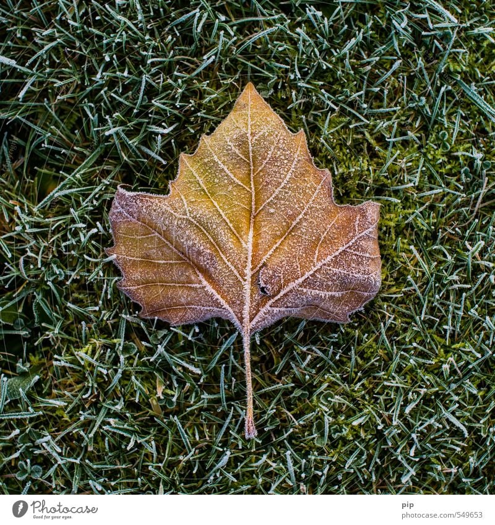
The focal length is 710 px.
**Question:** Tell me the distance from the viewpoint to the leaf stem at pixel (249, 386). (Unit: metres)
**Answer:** 0.362 m

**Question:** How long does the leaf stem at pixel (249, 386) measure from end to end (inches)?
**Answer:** 2.2 in

